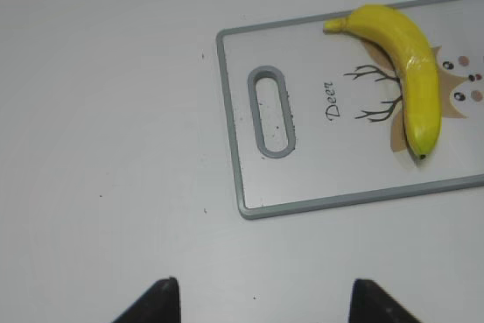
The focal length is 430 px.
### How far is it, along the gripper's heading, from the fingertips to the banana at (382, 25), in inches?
Looking down the gripper's axis, the fingertips are behind the banana at (382, 25) by 15.5 inches.

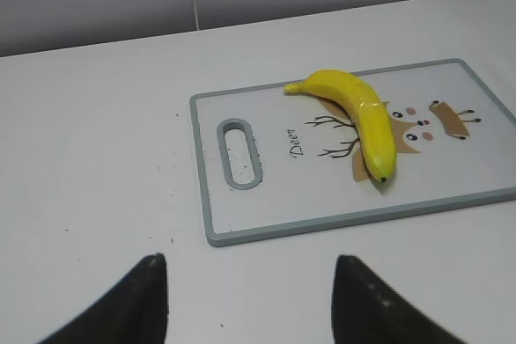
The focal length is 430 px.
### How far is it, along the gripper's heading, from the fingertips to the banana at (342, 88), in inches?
Looking down the gripper's axis, the fingertips are behind the banana at (342, 88) by 16.3 inches.

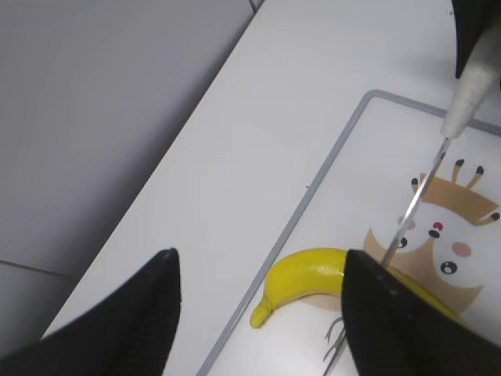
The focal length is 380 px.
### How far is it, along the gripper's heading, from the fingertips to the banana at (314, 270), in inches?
Looking down the gripper's axis, the fingertips are behind the banana at (314, 270) by 5.9 inches.

